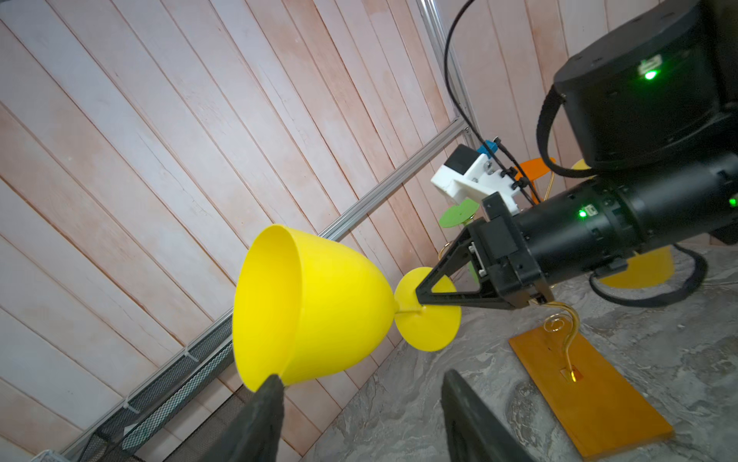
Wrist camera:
Depth comparison between the point at (x=480, y=358) and the point at (x=271, y=404): which is farther? The point at (x=480, y=358)
Out of the point at (x=400, y=94) and the point at (x=549, y=282), which one is the farther away? The point at (x=400, y=94)
Can you measure the point at (x=480, y=358) to the point at (x=100, y=82)? Give it in inches. 34.8 in
How far into the scene is the point at (x=100, y=82), counting from the camera? Give it in inches. 17.4 in
Give the depth of the point at (x=181, y=185) relative to the camera. Give it in inches. 19.9 in
Please report the distance between the lens and the point at (x=227, y=300). Give it in inches. 21.9 in
